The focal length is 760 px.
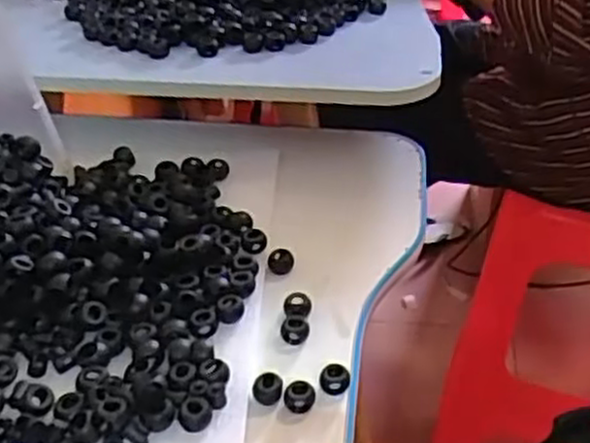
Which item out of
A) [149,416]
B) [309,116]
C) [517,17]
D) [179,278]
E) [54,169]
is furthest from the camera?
[517,17]

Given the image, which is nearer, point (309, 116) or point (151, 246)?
point (151, 246)

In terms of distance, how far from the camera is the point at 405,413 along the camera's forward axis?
1.208 meters

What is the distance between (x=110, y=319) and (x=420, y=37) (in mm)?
393

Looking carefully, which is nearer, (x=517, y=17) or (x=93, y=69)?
(x=93, y=69)

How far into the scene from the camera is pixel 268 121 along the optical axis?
2.280 ft

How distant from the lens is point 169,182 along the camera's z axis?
587 mm

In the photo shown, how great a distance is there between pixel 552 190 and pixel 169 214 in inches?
19.01

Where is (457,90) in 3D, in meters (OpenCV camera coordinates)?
(0.213, -0.171, 0.973)

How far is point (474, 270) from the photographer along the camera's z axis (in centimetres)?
138.5

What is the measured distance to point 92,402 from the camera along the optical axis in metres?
0.433

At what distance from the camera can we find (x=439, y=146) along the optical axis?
101.2cm

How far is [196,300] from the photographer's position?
1.623 feet

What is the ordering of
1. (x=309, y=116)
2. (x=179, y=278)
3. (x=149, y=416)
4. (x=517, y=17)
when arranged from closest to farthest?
(x=149, y=416), (x=179, y=278), (x=309, y=116), (x=517, y=17)

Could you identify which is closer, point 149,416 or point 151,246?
point 149,416

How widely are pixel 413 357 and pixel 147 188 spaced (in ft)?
2.804

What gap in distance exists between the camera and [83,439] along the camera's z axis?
42.4 centimetres

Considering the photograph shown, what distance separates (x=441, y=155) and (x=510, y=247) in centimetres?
16.1

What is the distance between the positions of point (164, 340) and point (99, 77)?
0.259m

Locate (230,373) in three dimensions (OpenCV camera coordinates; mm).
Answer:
(-35, 87, 459)

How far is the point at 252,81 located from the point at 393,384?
765mm

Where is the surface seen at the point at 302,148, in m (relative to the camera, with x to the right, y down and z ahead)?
(0.007, -0.063, 0.656)

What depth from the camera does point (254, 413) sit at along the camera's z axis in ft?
1.479
